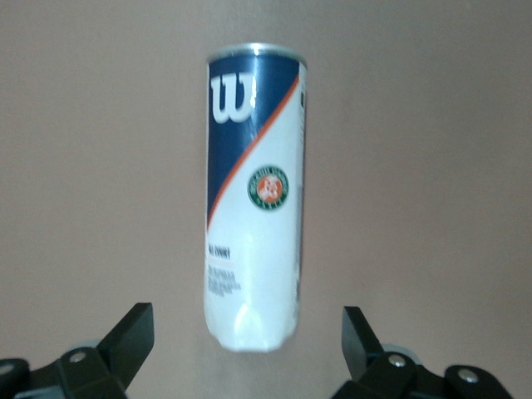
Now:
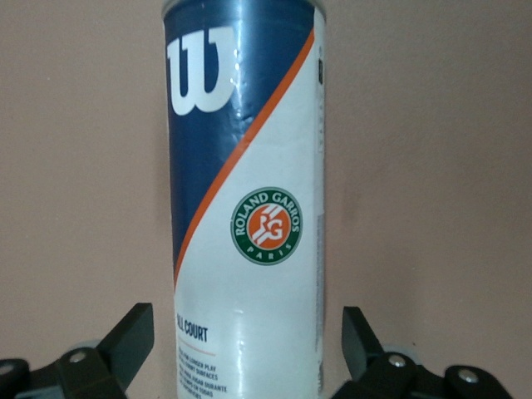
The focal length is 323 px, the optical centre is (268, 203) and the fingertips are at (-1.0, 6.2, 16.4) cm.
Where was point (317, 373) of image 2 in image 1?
[295, 287]
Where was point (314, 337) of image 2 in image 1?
[294, 260]
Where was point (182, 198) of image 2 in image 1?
[216, 170]
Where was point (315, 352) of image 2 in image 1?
[294, 270]
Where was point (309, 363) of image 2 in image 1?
[290, 276]
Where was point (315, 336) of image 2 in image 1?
[294, 260]
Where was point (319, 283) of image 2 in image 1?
[298, 228]
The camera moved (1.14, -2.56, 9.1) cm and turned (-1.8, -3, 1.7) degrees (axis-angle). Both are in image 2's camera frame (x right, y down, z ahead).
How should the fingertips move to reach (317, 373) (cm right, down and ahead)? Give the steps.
Same point in image 1: (295, 287)
Lens distortion: small
Corrected for the turn = (295, 287) rotated by (1.8, 3, -1.7) degrees = (314, 276)
Disparity in y = 276 − 373 = -97 px
Pixels from centre = 276 − 203 = 73 px
Depth = (focal length × move down − pixels from centre × move ahead) / disparity = (323 × (-2.56) − 73 × 9.1) / (-97) = (-826.88 − 664.3) / (-97) = -1491.18 / (-97) = 15.4 cm
Right of the camera = (x − centre x) × depth / focal length = (317 − 268) × 15.4 / 323 = 2.3 cm
Down from the camera = (y − centre y) × depth / focal length = (373 − 203) × 15.4 / 323 = 8.1 cm
Offset = (right, down, depth) − fingertips = (2.3, 8.1, 15.4) − (-1.0, 6.2, 16.4) = (3.3, 1.9, -1.0) cm
Between the fingers? no
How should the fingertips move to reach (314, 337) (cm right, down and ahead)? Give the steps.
Same point in image 1: (294, 260)
Lens distortion: small
Corrected for the turn = (294, 260) rotated by (1.8, 3, -1.7) degrees = (312, 249)
Disparity in y = 249 − 337 = -88 px
Pixels from centre = 249 − 203 = 46 px
Depth = (focal length × move down − pixels from centre × move ahead) / disparity = (323 × (-2.56) − 46 × 9.1) / (-88) = (-826.88 − 418.6) / (-88) = -1245.48 / (-88) = 14.2 cm
Right of the camera = (x − centre x) × depth / focal length = (314 − 268) × 14.2 / 323 = 2.0 cm
Down from the camera = (y − centre y) × depth / focal length = (337 − 203) × 14.2 / 323 = 5.9 cm
Offset = (right, down, depth) − fingertips = (2.0, 5.9, 14.2) − (-1.0, 6.2, 16.4) = (3.0, -0.3, -2.2) cm
Between the fingers? maybe
